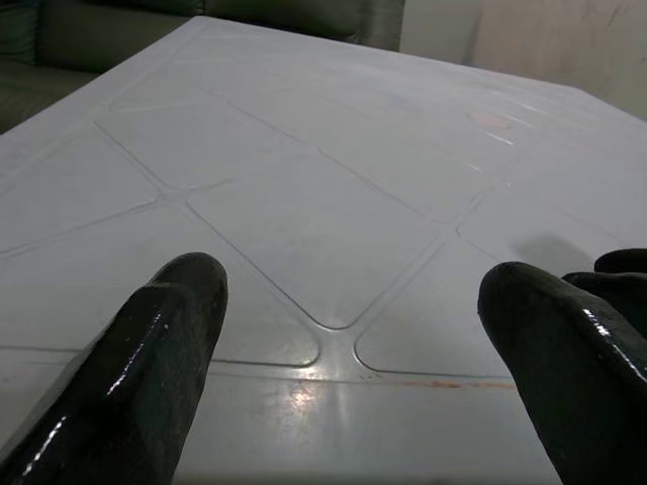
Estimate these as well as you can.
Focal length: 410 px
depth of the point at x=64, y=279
The depth is 13.6 centimeters.
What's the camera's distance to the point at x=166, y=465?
Its depth is about 7.1 centimeters.
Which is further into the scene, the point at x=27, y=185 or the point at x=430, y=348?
That would be the point at x=27, y=185.
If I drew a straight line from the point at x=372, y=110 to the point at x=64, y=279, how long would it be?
Best guess: 32.4 centimeters.
